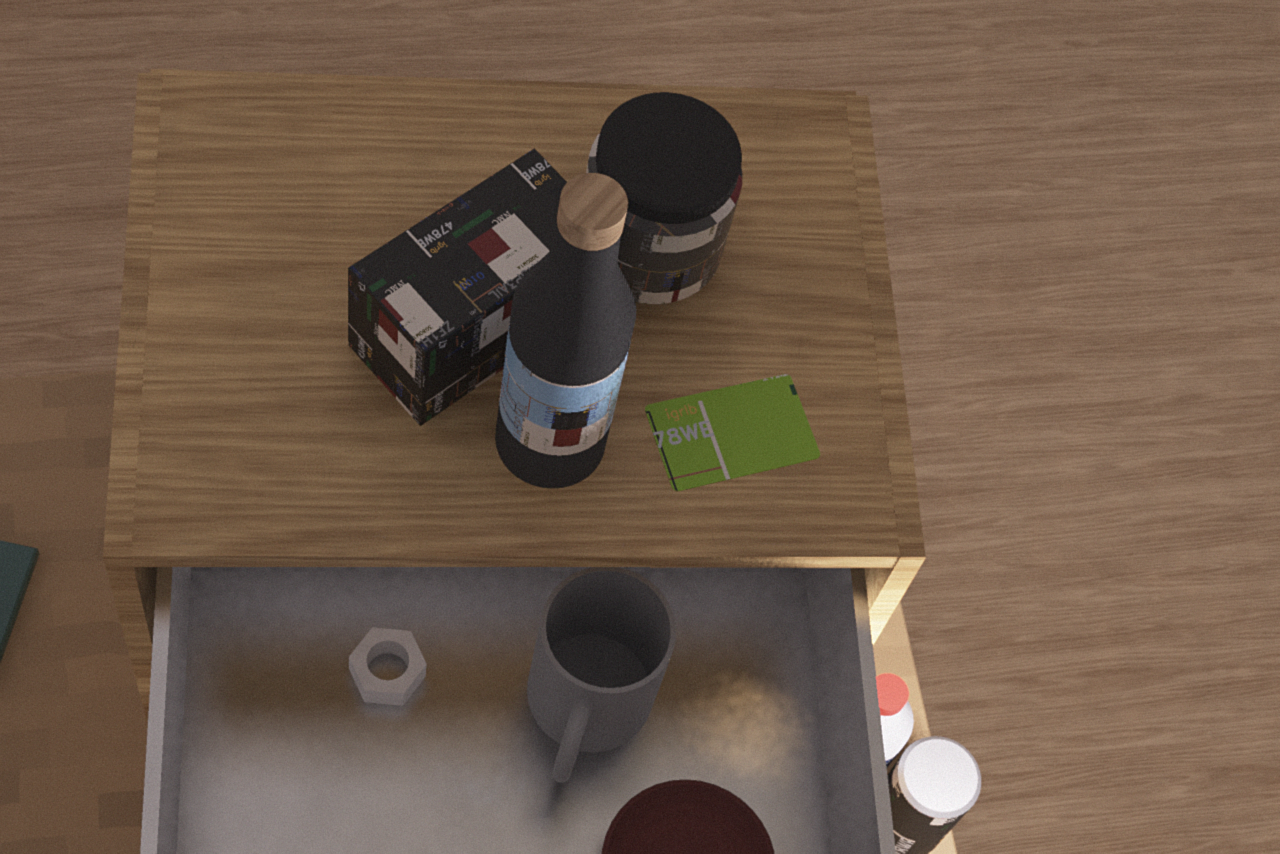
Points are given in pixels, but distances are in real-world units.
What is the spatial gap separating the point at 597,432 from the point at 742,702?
241 millimetres

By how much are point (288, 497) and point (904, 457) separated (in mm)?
334

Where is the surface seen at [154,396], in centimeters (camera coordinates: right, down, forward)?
(-25.8, -1.6, 109.8)

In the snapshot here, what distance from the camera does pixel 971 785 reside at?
1596mm

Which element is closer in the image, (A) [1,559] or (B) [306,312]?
(B) [306,312]

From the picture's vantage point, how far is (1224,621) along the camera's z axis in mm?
2804

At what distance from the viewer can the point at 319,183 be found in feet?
3.845

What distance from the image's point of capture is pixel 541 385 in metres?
1.005

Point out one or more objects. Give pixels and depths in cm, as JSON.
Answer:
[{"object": "nut", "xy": [390, 645], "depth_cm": 119.7}, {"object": "jar", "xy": [670, 190], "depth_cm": 108.3}]

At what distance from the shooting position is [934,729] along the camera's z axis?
2.680m

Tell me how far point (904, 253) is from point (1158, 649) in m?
0.678

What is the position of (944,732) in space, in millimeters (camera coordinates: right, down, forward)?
(395, 396, 2680)

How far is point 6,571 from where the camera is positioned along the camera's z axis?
1.694 metres

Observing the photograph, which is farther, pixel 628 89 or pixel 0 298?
pixel 0 298

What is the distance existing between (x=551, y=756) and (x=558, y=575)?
114 millimetres

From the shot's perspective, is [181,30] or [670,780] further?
[181,30]

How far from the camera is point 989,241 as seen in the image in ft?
9.991

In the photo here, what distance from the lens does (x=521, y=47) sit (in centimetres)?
310.4
